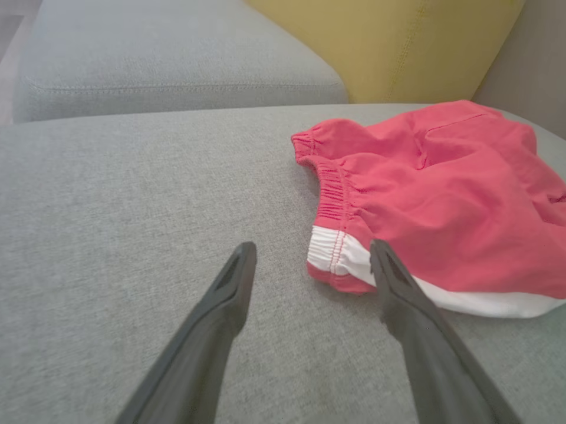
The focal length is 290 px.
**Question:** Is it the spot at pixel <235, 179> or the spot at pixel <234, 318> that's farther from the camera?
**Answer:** The spot at pixel <235, 179>.

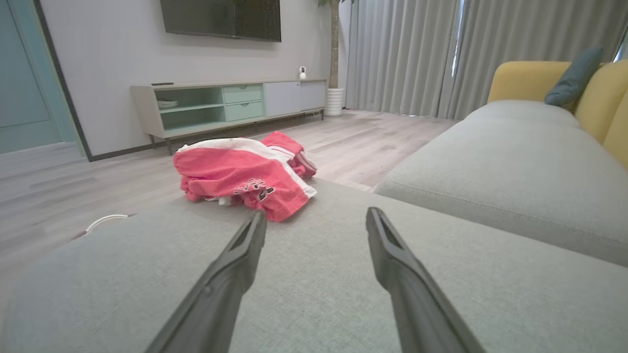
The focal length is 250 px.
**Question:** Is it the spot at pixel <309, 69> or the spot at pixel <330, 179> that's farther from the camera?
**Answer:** The spot at pixel <309, 69>.

